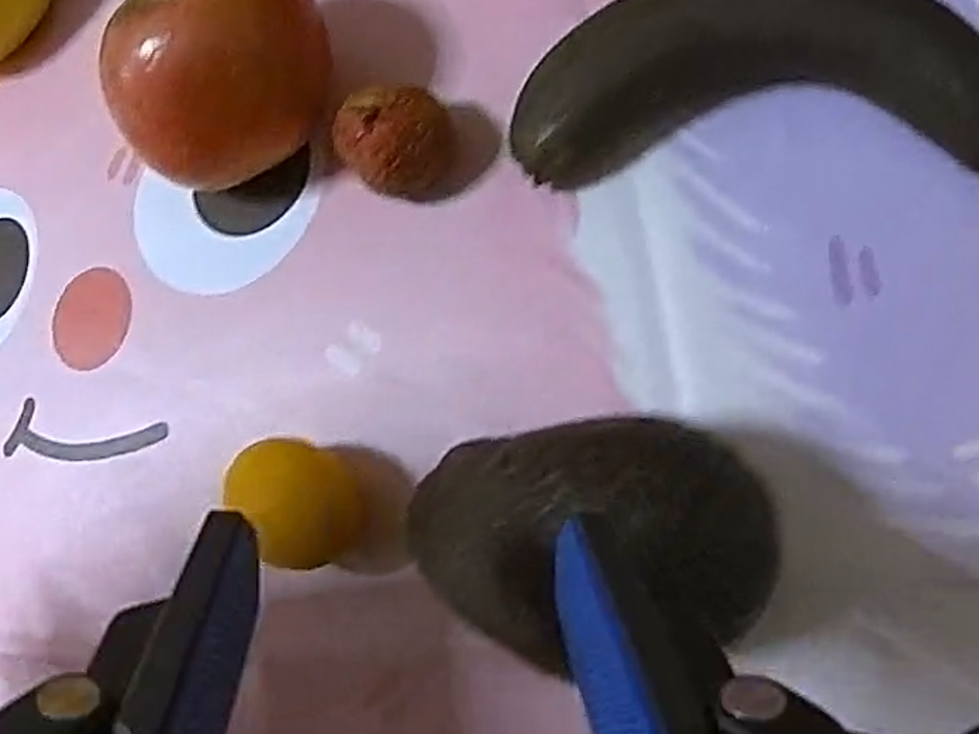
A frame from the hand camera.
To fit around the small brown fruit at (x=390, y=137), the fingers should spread 3.1 cm.
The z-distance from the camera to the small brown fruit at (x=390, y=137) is 21.3 cm.
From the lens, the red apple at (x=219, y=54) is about 20.8 cm away.
